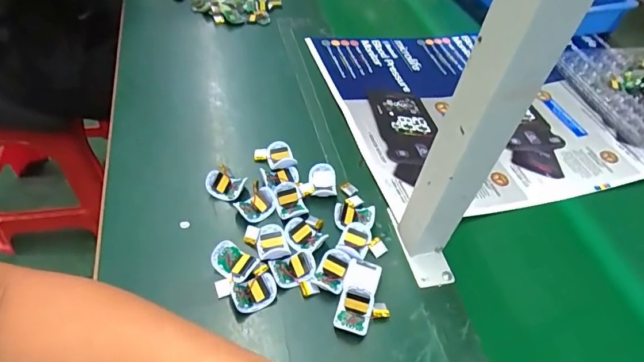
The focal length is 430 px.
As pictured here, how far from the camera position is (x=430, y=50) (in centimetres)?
72.2

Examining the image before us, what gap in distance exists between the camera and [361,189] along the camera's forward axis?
49.0 cm

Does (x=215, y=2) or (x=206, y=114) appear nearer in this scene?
(x=206, y=114)

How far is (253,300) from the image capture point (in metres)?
0.389

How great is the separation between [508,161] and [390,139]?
0.158 meters

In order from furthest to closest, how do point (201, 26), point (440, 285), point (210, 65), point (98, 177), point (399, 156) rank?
point (98, 177) > point (201, 26) > point (210, 65) > point (399, 156) > point (440, 285)

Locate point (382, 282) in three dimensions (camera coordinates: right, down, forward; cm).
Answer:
(5.9, 9.8, 41.2)

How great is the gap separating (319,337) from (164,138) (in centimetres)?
32.6

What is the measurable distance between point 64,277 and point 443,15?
961 mm

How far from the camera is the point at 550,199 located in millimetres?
528

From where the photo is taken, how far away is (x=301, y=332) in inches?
15.16

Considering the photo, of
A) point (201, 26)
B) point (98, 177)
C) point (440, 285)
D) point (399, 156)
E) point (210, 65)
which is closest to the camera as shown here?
point (440, 285)

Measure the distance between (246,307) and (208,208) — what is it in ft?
0.430

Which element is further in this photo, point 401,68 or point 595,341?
point 401,68

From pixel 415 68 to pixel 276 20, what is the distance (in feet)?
0.820

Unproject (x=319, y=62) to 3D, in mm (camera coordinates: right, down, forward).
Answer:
(-4, -183, 655)

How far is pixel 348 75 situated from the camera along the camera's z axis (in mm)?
634

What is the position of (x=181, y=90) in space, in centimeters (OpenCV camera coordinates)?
(-20.8, -13.4, 63.0)

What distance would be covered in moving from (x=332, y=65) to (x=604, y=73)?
1.441 ft

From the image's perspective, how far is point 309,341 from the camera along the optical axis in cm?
38.0

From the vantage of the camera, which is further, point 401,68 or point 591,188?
point 401,68

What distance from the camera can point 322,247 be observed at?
0.425m

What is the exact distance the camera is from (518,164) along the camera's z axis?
1.840 feet
